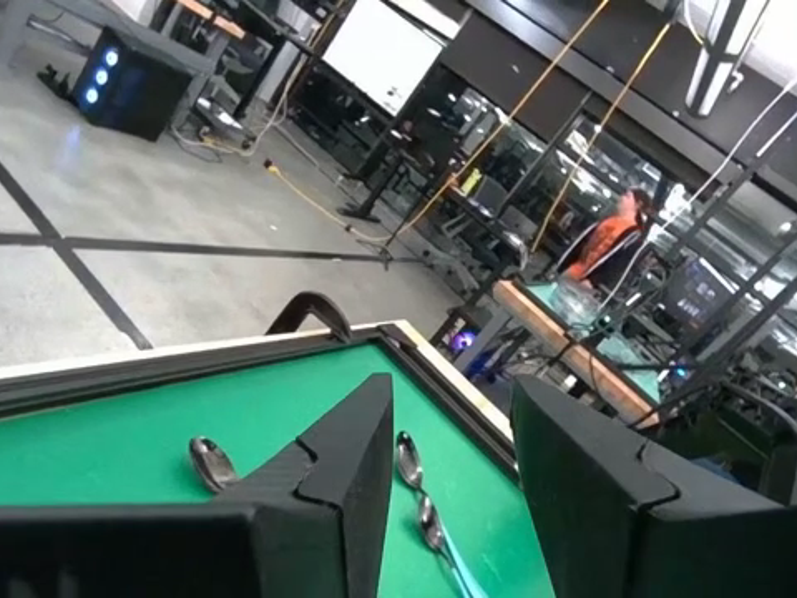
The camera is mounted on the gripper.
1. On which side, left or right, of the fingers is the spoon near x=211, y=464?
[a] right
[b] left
[b] left
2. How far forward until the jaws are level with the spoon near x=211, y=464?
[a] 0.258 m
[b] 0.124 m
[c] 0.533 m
[a] 0.258 m
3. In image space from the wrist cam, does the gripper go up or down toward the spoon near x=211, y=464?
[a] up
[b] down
[b] down
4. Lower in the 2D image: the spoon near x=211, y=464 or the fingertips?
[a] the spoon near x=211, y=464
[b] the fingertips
[a] the spoon near x=211, y=464
